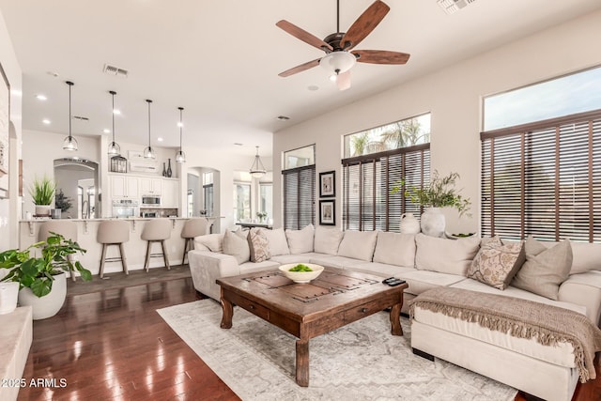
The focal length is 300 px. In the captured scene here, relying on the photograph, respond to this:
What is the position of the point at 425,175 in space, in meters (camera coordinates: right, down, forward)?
(1.84, -0.37, 4.46)

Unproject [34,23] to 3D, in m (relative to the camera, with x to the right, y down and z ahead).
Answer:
(-2.68, -1.78, 3.06)

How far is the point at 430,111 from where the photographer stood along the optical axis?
4336 mm

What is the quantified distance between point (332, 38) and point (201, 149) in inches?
300

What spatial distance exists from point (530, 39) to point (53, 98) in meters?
6.90

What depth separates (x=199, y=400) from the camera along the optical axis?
1863mm

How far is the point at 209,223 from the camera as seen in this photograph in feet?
26.7

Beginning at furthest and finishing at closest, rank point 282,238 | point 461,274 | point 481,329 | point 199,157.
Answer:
point 199,157 > point 282,238 > point 461,274 > point 481,329

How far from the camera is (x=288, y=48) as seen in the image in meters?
3.55

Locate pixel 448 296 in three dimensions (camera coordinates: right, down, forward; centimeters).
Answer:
(114, 74, 235)

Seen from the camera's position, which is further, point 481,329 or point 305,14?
point 305,14

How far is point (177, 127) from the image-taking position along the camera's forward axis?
6.98 metres

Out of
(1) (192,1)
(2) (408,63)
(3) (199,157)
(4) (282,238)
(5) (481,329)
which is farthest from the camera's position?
(3) (199,157)

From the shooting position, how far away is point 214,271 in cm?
363

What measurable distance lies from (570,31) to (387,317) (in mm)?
3517

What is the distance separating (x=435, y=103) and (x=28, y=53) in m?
5.18

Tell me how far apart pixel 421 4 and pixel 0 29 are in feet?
13.1

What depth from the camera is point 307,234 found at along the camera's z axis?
16.5ft

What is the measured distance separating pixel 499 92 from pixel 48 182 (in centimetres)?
697

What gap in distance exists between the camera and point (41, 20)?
9.83 ft

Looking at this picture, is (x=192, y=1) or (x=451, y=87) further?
(x=451, y=87)

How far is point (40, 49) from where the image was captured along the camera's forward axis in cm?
352

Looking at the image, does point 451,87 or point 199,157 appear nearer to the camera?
point 451,87
